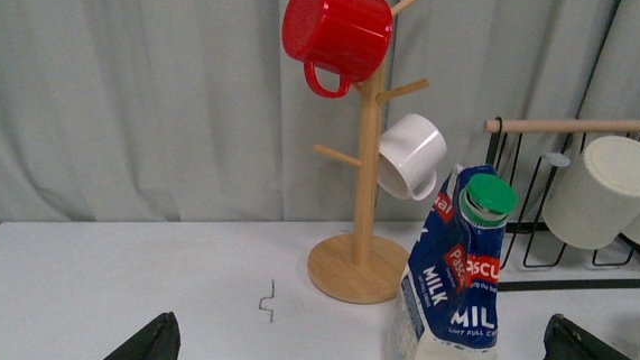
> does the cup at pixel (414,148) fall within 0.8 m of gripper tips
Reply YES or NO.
YES.
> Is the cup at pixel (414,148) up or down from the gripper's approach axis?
Down.
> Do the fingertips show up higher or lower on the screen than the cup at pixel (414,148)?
Lower.
